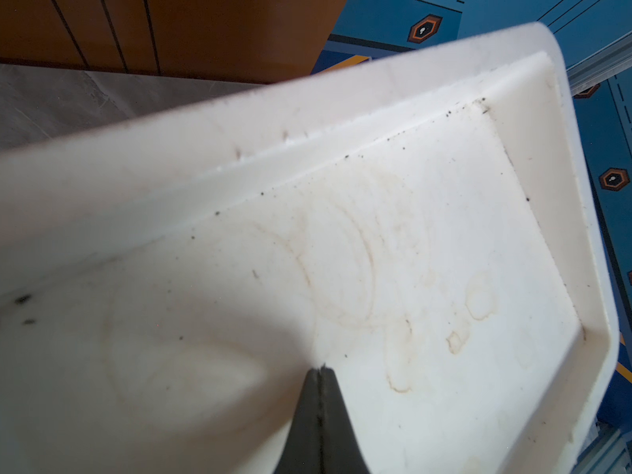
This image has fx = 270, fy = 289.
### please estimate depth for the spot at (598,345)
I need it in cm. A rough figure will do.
It's 16cm away.

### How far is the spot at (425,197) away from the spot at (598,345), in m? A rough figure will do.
Best guess: 0.15m.

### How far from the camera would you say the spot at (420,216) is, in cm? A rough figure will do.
12cm from the camera.

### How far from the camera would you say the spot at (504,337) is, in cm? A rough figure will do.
14cm or so.

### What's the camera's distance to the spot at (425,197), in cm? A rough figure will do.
Its depth is about 12cm.

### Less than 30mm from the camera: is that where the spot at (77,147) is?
no

